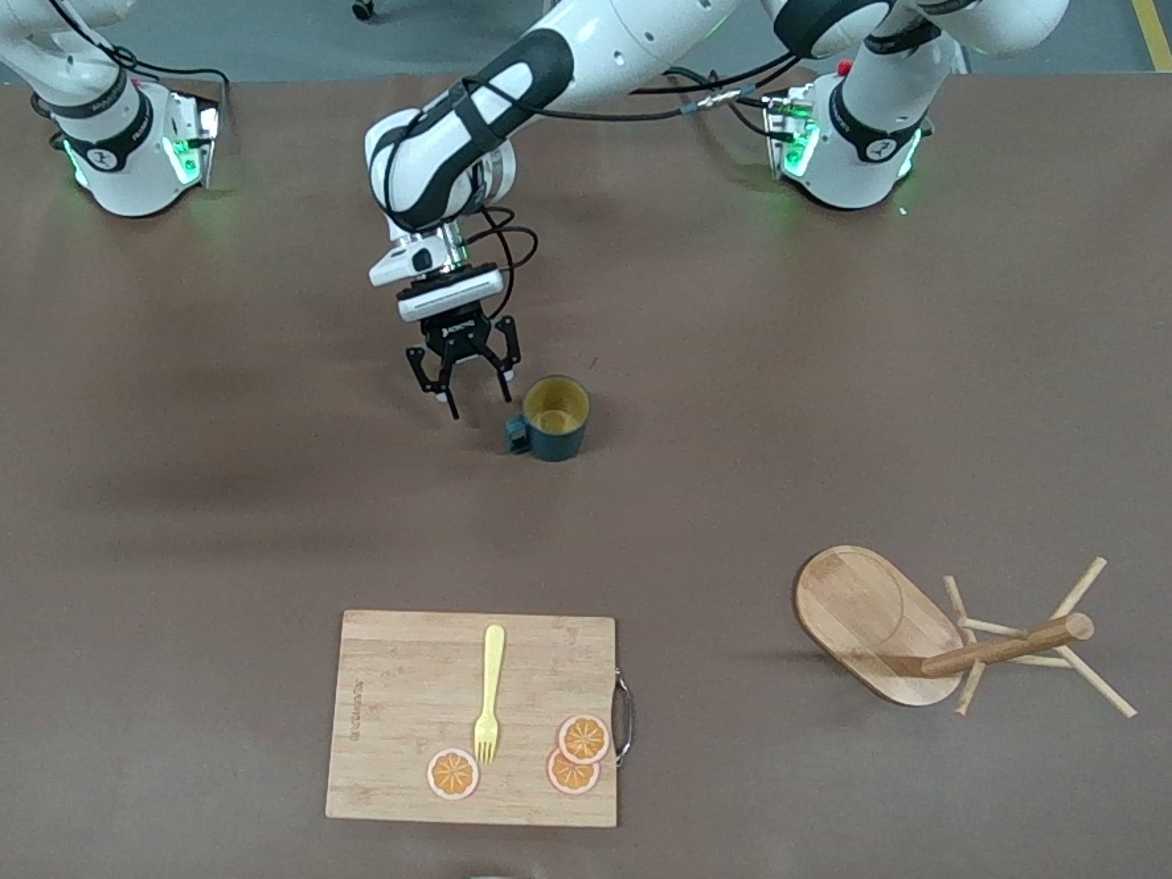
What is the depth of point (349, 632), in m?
1.058
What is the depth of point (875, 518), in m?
1.114
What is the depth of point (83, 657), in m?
1.067
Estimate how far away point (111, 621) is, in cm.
108.2
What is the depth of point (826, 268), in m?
1.241
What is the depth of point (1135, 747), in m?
1.001
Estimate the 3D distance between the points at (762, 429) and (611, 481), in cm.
21.5
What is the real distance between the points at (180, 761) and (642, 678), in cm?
55.3
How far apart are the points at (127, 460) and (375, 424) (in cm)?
33.2
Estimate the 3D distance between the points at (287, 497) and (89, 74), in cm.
57.3
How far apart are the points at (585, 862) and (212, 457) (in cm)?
68.5
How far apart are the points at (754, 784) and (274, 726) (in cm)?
56.4
